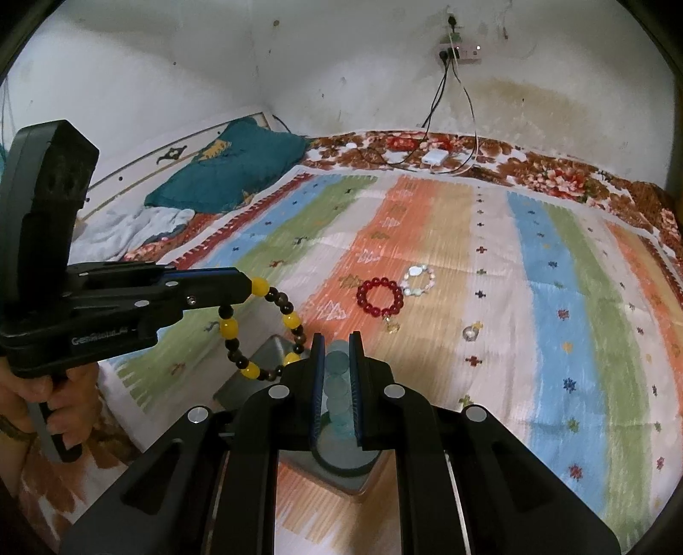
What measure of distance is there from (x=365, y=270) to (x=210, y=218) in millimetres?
509

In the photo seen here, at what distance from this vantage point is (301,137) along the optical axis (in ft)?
3.325

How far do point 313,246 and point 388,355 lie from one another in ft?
0.873

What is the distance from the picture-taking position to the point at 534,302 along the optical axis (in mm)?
304

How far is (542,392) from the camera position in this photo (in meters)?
0.204

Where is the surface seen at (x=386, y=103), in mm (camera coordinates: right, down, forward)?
(193, -741, 915)

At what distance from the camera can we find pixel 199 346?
311mm

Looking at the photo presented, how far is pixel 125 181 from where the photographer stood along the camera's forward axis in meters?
0.634

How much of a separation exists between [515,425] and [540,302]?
200 millimetres

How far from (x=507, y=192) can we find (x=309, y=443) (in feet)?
2.524

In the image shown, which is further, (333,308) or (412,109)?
(412,109)

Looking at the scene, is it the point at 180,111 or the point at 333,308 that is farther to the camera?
the point at 180,111

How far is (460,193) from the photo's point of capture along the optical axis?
606 mm

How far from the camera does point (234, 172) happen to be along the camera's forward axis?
73.4 cm

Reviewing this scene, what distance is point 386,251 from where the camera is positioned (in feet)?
1.459

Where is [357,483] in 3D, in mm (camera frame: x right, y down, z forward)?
(11, 129, 129)

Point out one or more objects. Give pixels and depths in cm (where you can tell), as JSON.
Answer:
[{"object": "pale blue bead bracelet", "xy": [340, 384]}, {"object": "grey box", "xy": [273, 354], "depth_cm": 23.5}]

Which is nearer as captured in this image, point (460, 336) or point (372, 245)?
point (460, 336)
